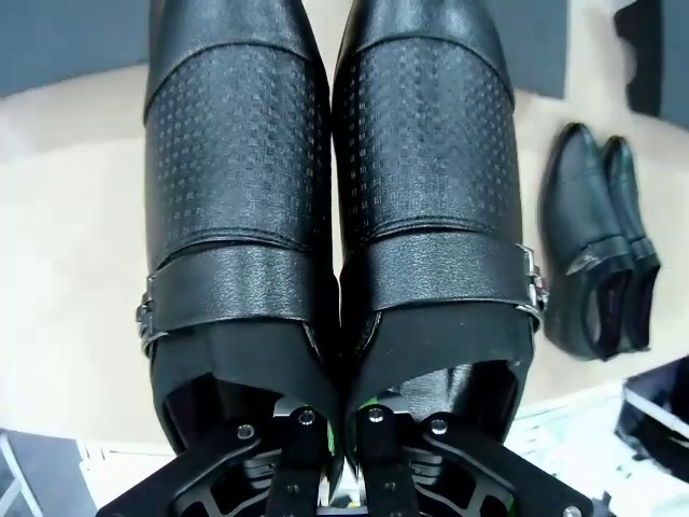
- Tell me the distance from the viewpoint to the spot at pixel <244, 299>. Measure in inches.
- That's 4.1 in.
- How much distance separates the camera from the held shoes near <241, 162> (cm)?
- 11.3 cm from the camera.
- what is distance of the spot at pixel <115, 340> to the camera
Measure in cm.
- Roughly 34.9 cm.
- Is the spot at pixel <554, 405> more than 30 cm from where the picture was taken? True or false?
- true
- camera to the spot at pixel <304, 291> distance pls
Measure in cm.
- I'd estimate 11.2 cm.
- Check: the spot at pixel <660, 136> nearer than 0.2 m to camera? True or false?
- false
